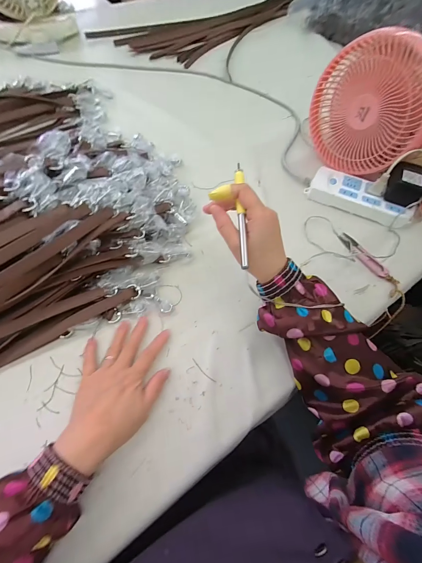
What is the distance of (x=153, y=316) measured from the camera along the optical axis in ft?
1.291

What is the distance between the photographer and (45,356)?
0.361 meters

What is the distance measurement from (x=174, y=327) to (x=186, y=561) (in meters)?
0.236

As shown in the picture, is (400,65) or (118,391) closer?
(118,391)

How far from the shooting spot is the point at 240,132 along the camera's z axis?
2.518 ft

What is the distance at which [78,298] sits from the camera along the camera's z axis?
0.385 meters

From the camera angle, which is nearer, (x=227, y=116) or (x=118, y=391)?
(x=118, y=391)

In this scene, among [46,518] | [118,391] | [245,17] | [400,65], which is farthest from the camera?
[245,17]

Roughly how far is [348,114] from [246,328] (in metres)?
0.451

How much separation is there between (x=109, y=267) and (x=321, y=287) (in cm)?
29.1

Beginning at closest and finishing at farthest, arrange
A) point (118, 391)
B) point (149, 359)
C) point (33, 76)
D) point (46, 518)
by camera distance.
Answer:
1. point (46, 518)
2. point (118, 391)
3. point (149, 359)
4. point (33, 76)

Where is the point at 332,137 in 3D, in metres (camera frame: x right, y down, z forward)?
(0.246, -0.291, 0.547)

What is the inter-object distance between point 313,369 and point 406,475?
11.5 cm

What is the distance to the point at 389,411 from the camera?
0.288m

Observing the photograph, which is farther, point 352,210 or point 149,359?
point 352,210

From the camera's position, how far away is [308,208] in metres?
0.532

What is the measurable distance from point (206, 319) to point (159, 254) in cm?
12.5

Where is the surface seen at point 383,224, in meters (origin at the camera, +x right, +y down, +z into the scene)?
(0.316, -0.103, 0.494)

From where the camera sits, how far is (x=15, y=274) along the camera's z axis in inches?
13.43

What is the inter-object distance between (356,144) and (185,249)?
391 millimetres

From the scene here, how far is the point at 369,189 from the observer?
0.501 metres

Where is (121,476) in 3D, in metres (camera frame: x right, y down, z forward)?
(-0.099, 0.215, 0.299)

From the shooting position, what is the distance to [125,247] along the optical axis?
0.398m
